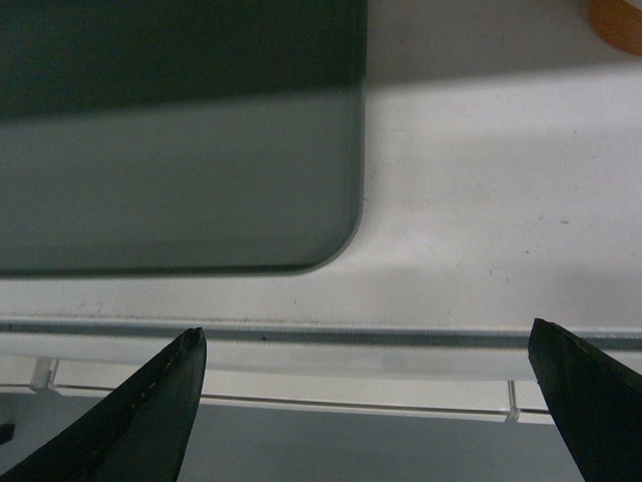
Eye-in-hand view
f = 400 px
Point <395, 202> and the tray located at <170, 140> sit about 13 centimeters from each other.
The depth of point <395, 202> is 19 centimeters.
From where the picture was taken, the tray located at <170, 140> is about 23 centimeters away.
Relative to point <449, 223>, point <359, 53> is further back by 4 centimeters.
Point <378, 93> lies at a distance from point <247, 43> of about 9 centimeters.
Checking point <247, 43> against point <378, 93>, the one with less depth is point <378, 93>.
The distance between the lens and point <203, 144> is 22 centimeters.
